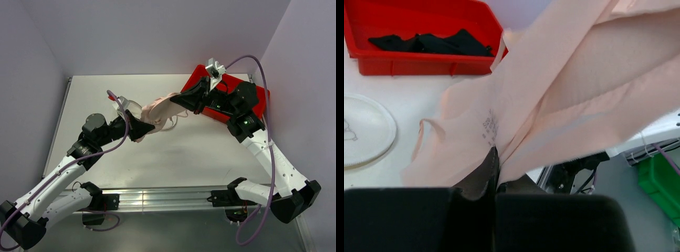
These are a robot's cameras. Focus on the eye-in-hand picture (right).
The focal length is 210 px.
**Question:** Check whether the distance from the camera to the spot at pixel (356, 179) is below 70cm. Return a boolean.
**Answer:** true

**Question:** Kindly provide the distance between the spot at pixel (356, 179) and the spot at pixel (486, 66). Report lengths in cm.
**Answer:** ~40.7cm

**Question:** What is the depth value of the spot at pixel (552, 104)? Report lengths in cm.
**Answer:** ~13.6cm

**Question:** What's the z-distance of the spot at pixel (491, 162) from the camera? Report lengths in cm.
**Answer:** ~11.1cm

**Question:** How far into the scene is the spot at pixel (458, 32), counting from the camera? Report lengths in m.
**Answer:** ~0.661m

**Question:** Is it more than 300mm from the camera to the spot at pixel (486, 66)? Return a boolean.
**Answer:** true

